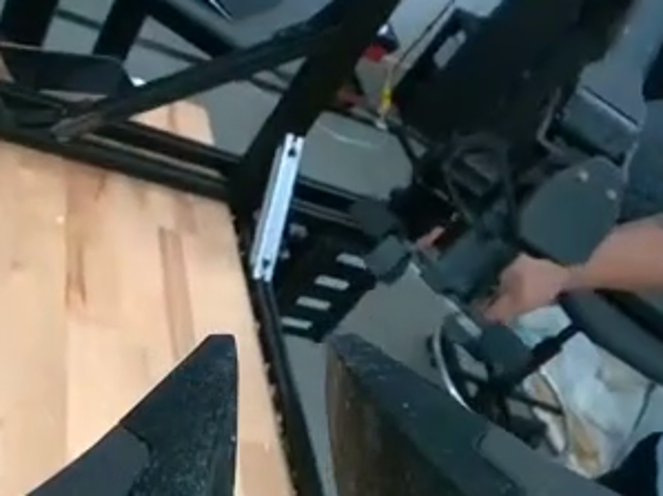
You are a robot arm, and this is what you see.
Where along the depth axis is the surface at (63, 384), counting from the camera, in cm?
around 52.3 cm
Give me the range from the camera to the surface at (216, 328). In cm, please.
around 66.4 cm
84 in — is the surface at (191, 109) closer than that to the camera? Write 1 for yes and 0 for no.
1
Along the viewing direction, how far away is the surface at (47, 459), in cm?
around 47.5 cm
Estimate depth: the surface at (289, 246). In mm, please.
around 887 mm
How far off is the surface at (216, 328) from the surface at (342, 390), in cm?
around 58.4 cm
